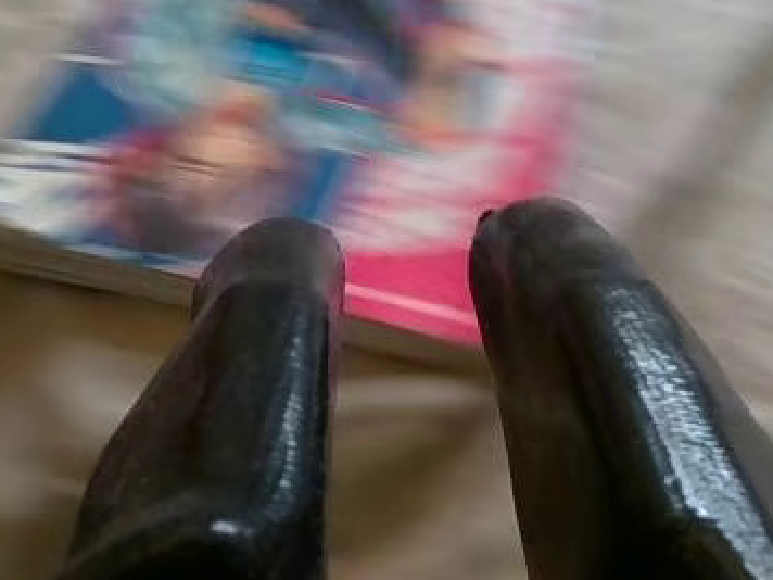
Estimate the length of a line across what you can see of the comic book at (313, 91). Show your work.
Actual size: about 14.7 cm
Edges: (82, 38), (567, 149)
Size in the image = sqrt((567 - 82)^2 + (149 - 38)^2) = 498 px
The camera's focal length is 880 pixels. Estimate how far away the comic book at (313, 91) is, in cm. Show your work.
Depth = focal length * actual size / size in the image = 880 * 14.7 / 498 = 26.0 cm
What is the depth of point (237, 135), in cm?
24.2
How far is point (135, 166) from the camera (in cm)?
23.2
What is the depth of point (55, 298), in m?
0.219
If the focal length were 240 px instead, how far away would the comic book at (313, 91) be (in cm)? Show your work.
Depth = focal length * actual size / size in the image = 240 * 14.7 / 498 = 7.1 cm
